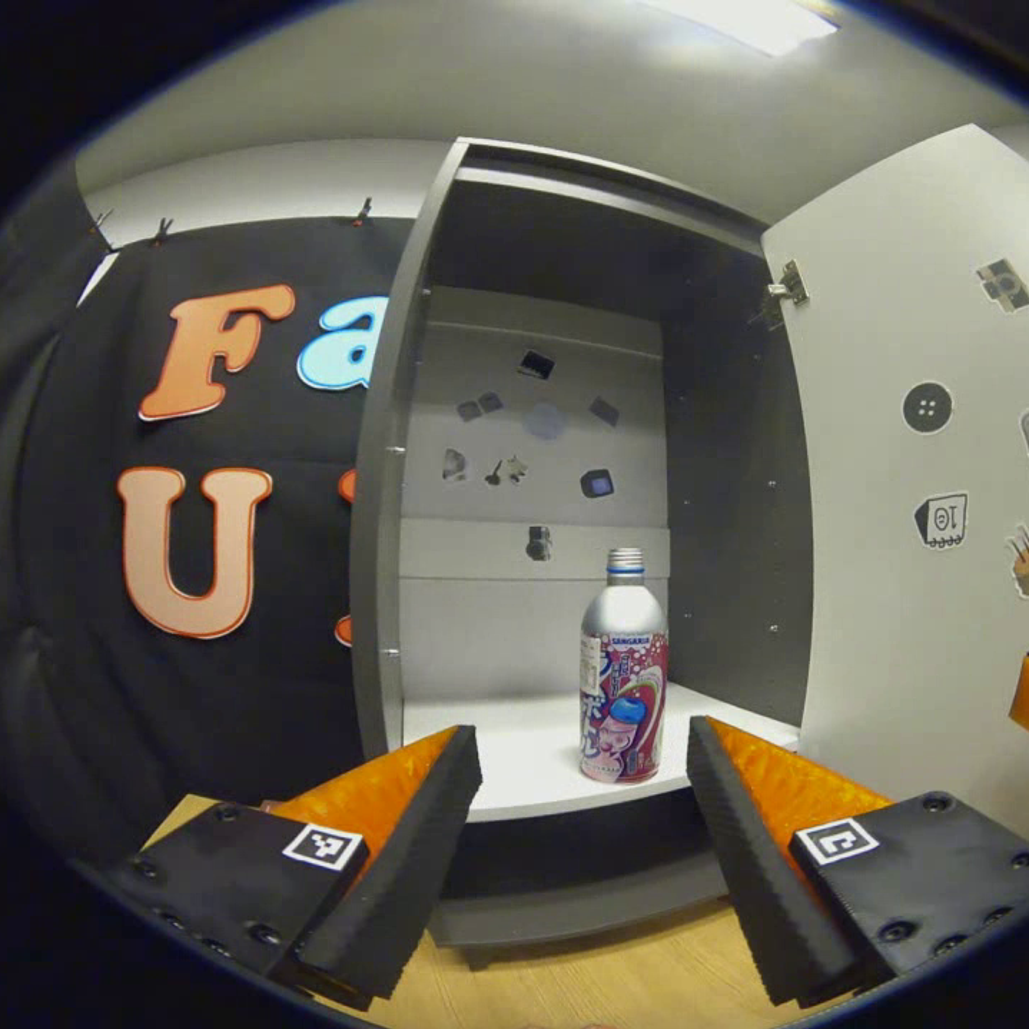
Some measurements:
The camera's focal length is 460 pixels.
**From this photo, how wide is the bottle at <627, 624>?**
about 5.7 cm

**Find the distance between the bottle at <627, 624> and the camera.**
about 29.0 cm

